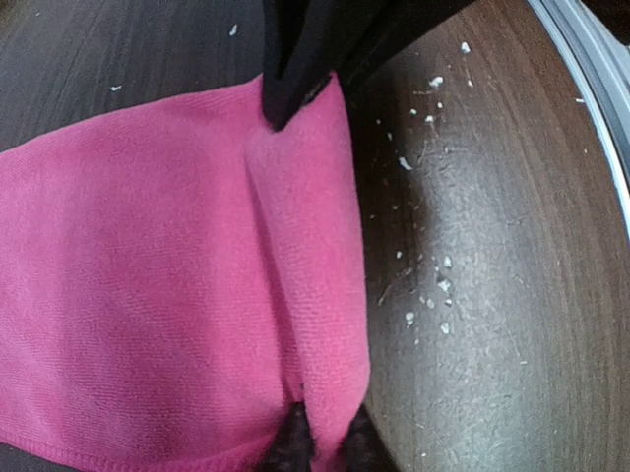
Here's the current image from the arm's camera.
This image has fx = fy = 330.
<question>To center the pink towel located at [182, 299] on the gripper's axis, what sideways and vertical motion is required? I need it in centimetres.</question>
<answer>Left by 4.7 centimetres; up by 2.9 centimetres</answer>
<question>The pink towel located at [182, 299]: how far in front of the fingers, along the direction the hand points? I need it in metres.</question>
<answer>About 0.021 metres</answer>
